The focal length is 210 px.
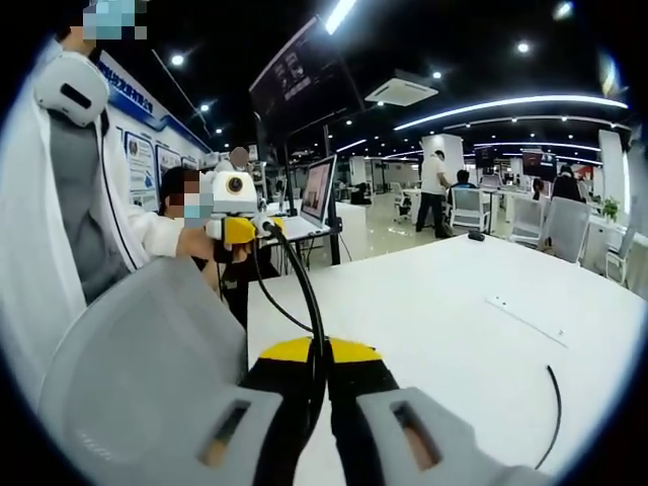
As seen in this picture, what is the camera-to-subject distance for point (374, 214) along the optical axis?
5.156 m

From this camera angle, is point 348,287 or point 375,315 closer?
point 375,315

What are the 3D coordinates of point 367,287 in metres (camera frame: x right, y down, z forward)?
(0.128, 0.125, 0.598)

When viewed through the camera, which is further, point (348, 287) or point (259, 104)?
point (259, 104)

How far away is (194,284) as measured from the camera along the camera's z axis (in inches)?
14.40

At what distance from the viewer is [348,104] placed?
0.509m

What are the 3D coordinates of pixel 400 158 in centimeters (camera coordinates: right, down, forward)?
(209.2, -230.2, 516.0)

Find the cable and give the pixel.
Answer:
[321, 366]

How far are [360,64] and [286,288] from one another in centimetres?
312.8

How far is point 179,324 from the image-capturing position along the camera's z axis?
0.268 meters

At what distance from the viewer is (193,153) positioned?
343.8 cm

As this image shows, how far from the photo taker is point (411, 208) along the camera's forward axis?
13.325ft

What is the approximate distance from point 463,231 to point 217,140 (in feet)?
17.354

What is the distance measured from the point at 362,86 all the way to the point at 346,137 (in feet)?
7.346

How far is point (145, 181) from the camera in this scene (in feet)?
5.571

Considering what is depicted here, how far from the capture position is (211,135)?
13.141ft

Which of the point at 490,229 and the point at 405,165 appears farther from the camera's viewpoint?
the point at 405,165

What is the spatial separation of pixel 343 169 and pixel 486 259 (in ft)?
15.958
